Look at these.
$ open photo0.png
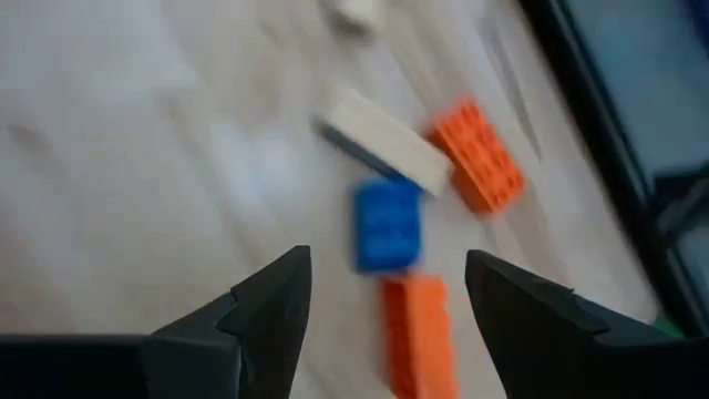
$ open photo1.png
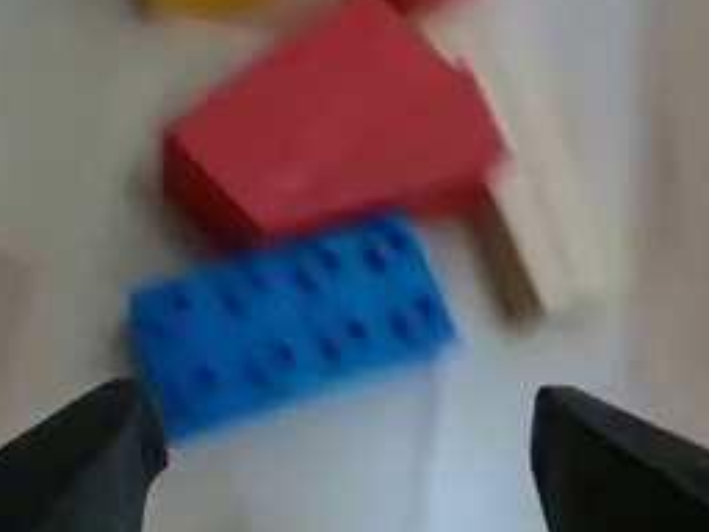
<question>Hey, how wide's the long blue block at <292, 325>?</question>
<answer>approximately 0.032 m</answer>
